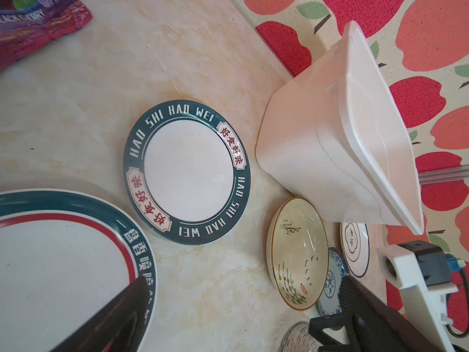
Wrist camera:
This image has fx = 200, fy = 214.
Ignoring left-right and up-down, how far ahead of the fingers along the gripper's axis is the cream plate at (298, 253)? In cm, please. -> 21.3 centimeters.
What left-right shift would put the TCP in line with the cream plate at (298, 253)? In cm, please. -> For the cream plate at (298, 253): 10.3 centimeters right.
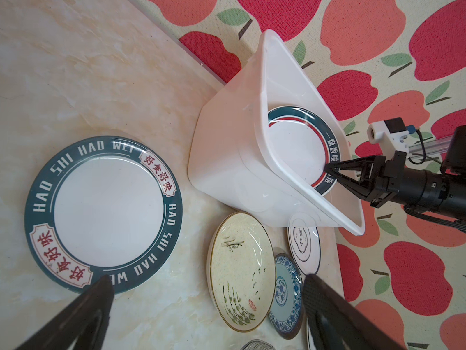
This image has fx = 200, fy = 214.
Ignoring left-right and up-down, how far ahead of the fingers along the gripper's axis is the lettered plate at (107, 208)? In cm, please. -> 13.9 centimeters.
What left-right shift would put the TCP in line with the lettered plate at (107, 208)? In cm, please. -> For the lettered plate at (107, 208): 12.9 centimeters left.
